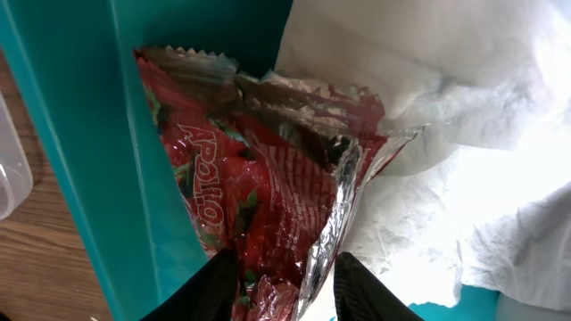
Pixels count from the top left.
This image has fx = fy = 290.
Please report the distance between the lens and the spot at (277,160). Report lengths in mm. 67
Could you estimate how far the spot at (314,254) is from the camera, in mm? 73
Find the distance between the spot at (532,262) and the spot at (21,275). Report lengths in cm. 22.8
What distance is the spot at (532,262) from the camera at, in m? 0.090
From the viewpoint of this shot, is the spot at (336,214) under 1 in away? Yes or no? No.
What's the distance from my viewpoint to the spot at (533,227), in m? 0.086
